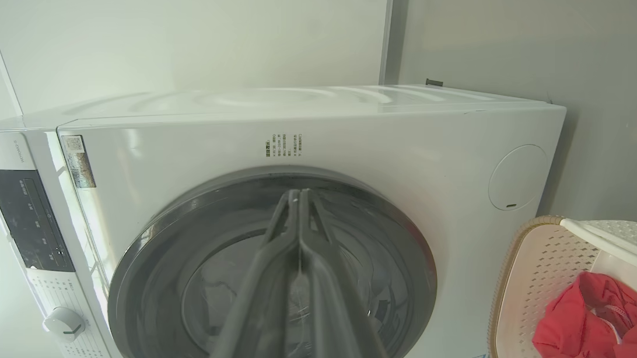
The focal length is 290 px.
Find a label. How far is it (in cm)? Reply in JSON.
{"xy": [284, 143], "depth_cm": 38.0}
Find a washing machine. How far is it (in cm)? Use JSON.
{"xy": [137, 181], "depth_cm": 37.1}
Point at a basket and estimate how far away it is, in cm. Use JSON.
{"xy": [562, 246], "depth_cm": 38.2}
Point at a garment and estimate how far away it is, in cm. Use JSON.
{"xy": [575, 341], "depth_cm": 36.7}
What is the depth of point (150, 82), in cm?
86.4
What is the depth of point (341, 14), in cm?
87.2
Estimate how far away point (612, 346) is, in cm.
33.0
